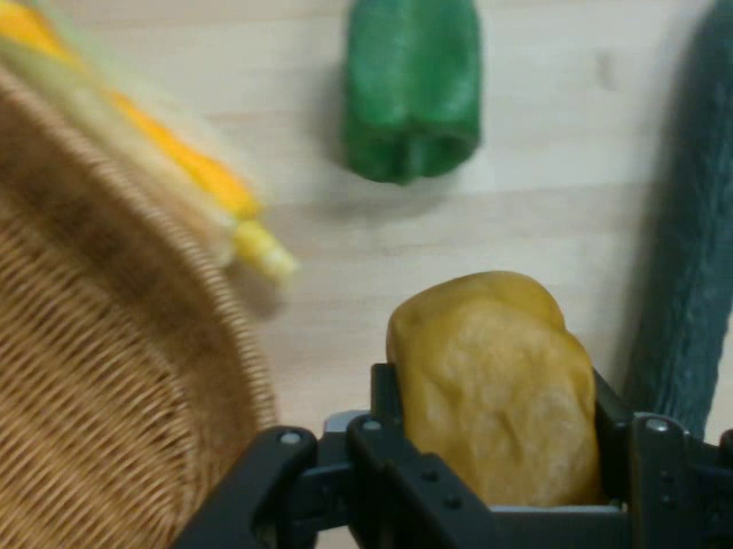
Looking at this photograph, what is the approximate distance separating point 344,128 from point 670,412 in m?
0.186

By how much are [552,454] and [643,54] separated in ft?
0.918

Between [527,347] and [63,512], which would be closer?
[527,347]

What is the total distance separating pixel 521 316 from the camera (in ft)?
0.547

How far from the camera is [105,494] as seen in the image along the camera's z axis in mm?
314

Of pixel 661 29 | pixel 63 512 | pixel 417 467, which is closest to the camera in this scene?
pixel 417 467

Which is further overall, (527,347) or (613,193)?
(613,193)

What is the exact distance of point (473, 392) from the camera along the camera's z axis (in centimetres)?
15.3

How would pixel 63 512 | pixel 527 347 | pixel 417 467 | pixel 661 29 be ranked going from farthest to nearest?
1. pixel 661 29
2. pixel 63 512
3. pixel 527 347
4. pixel 417 467

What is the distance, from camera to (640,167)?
347mm

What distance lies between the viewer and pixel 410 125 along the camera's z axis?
296 millimetres

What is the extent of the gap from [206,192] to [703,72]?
238mm

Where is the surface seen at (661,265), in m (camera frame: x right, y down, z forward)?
(0.132, -0.004, 0.314)

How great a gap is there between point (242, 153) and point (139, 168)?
0.054 m

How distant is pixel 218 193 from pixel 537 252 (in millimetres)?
155

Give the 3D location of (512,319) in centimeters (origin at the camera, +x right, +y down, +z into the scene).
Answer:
(3.5, 1.1, 16.5)

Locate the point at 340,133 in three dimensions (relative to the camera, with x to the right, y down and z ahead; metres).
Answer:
(-0.013, -0.071, 0.349)

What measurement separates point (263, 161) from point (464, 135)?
0.342ft

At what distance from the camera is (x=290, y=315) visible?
1.091 ft

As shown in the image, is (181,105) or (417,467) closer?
(417,467)

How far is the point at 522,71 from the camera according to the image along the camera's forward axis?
355mm

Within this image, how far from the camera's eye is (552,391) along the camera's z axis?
0.152m

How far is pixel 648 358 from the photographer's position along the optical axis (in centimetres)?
30.6
